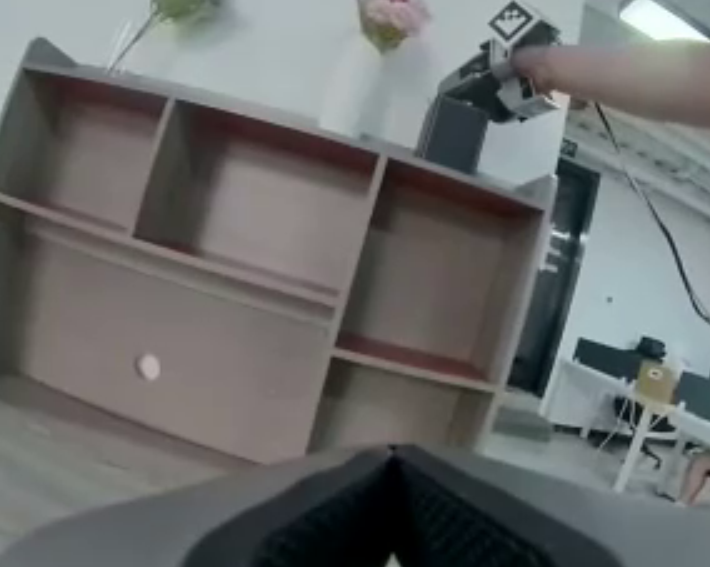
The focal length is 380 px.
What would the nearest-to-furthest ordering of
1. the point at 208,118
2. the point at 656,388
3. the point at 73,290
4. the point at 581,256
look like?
the point at 208,118 → the point at 73,290 → the point at 656,388 → the point at 581,256

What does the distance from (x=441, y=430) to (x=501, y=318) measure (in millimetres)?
215

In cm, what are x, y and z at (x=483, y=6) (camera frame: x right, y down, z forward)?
(24.5, -54.4, 60.5)

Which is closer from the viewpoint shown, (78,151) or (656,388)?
(78,151)

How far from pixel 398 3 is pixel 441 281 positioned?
1.448 feet

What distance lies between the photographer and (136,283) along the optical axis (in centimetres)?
58.8

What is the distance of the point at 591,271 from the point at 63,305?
394.9 centimetres

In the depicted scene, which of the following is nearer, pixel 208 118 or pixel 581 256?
pixel 208 118

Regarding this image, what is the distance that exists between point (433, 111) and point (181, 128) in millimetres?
367

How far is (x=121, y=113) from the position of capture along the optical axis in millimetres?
554

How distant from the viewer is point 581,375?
127.88 inches

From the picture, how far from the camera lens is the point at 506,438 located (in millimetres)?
2931

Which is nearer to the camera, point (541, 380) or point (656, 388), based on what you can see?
point (656, 388)

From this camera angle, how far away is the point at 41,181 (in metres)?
0.563

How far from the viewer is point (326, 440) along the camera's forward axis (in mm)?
597

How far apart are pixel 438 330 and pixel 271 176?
0.366 meters

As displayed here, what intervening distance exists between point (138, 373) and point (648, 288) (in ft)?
14.316

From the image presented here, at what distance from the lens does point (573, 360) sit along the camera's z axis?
3.150 metres

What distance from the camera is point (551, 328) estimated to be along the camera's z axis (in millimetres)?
3363

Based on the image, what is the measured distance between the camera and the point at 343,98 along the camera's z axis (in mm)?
525

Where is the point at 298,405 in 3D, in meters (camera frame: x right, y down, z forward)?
(-0.091, 0.196, 0.591)

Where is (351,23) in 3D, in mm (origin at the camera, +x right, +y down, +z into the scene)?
(-14, -477, 606)

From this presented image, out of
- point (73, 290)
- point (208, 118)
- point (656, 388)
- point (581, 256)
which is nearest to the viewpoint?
point (208, 118)
